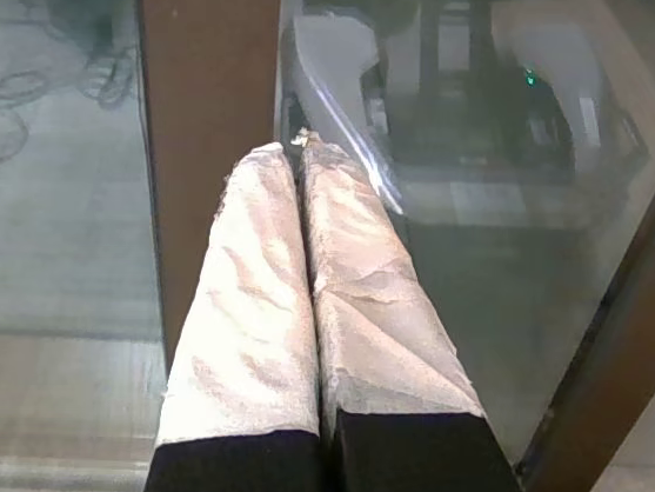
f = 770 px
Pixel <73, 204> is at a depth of 23.8in.
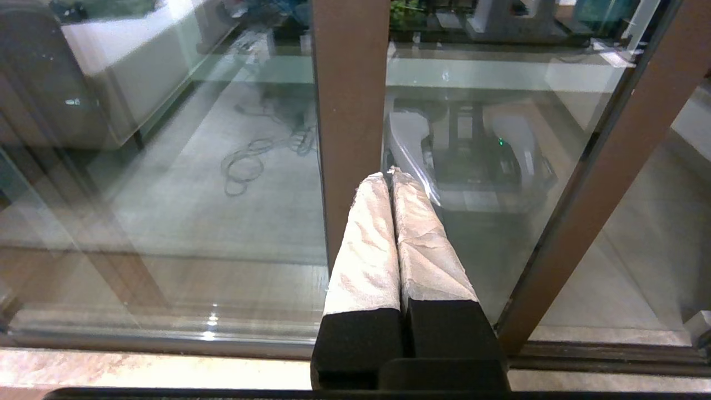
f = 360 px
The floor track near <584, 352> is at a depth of 40.1in.
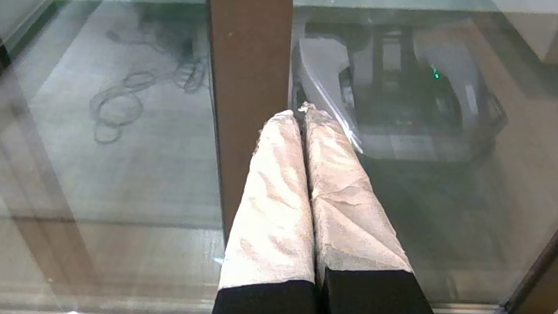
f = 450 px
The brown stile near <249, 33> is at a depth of 17.3in.
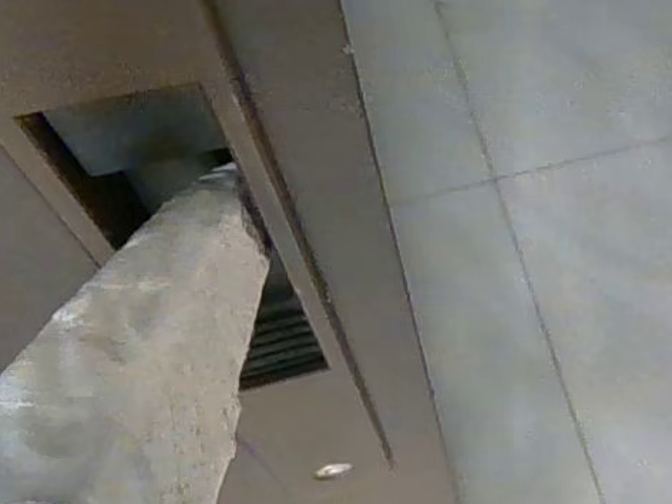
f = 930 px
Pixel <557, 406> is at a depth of 47.5in.
